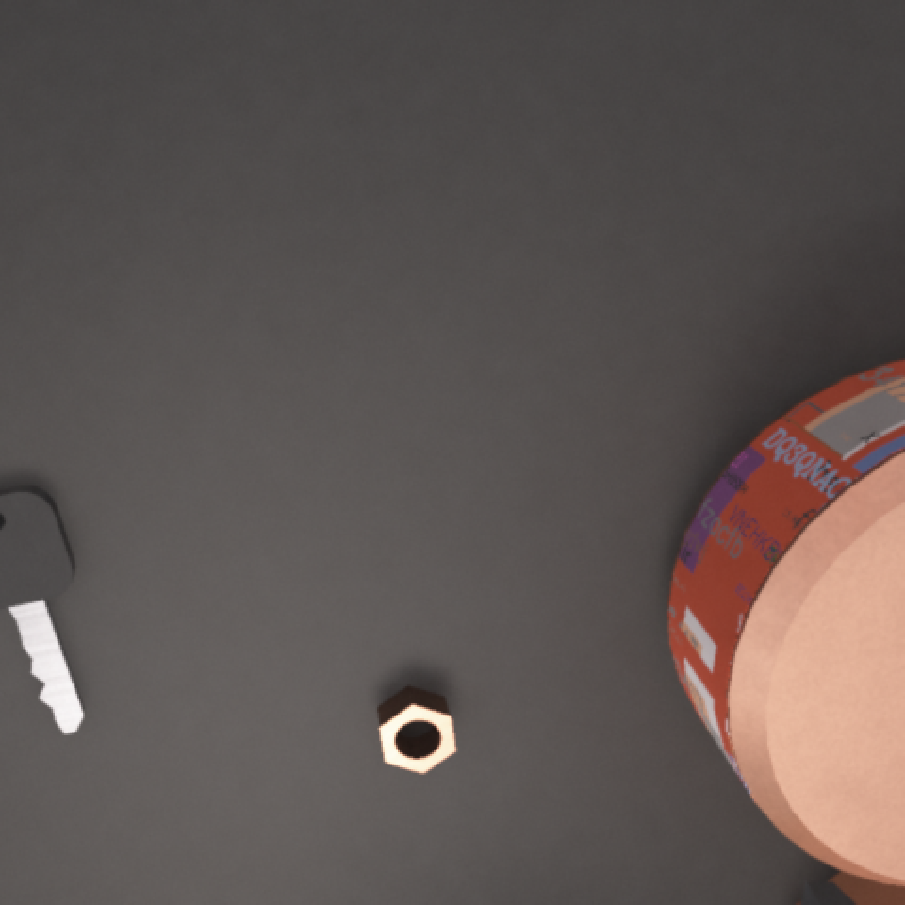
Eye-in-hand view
Prompt: For this frame, decide whether the end effector is aligned with the key to within 2 centimetres.
Response: no

Prompt: What's the along-axis gap between the gripper tips and the key (centimetres)? Just the number.
Response: 6

Prompt: If the hand keeps moving straight where it points, how far until the fingertips are level with the nut (centimetres)? Just the number.
Response: 7

Prompt: can u tell if the nut is left or right of gripper
Response: right

Prompt: In the direction the gripper is pointing, how far off is the surface at (95, 674) (centimetres)? Just the number.
Response: 7

